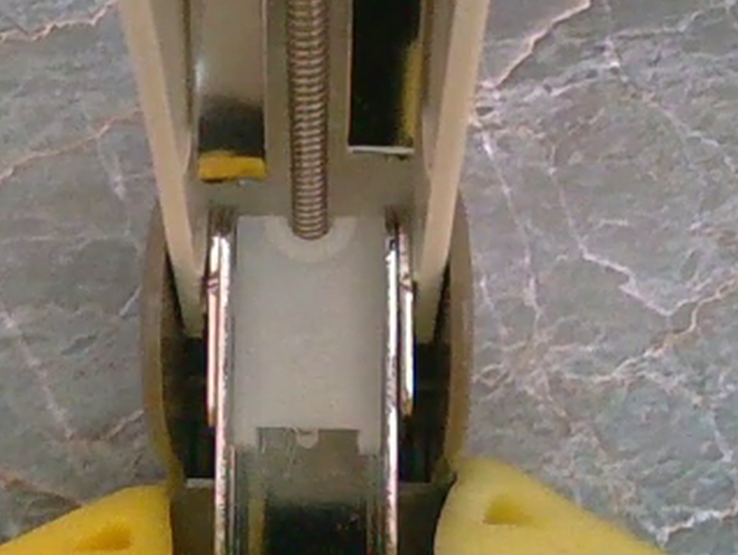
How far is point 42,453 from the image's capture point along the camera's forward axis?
0.10 metres

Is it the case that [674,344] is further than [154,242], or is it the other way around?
[674,344]

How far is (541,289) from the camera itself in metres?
0.11

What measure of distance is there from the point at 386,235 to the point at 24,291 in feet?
0.14

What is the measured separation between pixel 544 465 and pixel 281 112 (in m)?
0.06

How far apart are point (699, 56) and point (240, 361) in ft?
0.23

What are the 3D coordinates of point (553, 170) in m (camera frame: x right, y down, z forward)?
(0.021, -0.013, 0.108)

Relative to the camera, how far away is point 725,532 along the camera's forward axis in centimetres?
11.0

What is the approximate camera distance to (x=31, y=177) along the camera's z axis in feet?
0.32

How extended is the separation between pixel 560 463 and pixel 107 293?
0.05 metres

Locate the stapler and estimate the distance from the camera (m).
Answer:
[309, 310], 0.077 m

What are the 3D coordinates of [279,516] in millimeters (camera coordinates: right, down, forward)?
(-8, 20, 79)

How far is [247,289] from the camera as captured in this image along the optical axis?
77 millimetres

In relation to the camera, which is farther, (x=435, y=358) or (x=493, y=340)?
(x=493, y=340)

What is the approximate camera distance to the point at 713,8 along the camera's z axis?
4.39 inches

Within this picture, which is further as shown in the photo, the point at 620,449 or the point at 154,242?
the point at 620,449

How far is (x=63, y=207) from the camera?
0.10 meters

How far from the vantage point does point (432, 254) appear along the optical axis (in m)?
0.07
